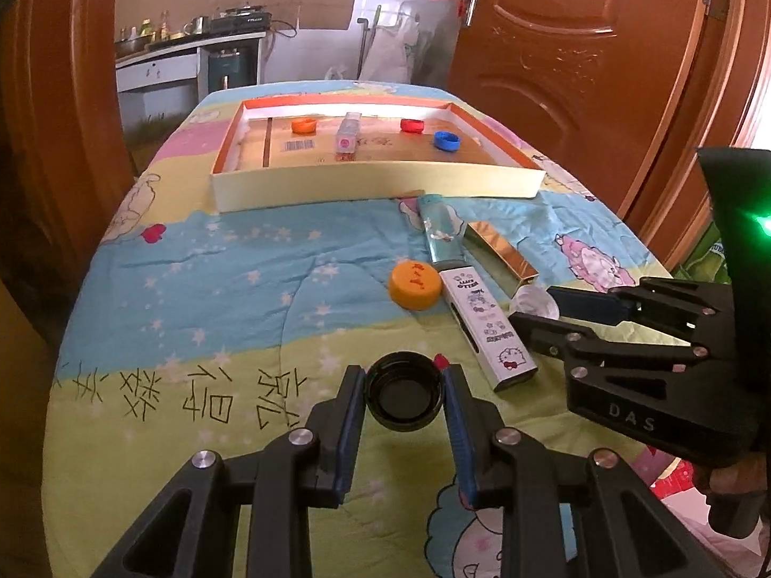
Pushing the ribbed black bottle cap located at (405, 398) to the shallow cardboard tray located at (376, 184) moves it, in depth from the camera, farther
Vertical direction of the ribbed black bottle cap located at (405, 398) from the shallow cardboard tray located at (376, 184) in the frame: down
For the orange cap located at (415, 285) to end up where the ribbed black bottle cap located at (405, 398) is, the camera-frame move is 0.5 centimetres left, 4.3 centimetres down and 6.2 centimetres back.
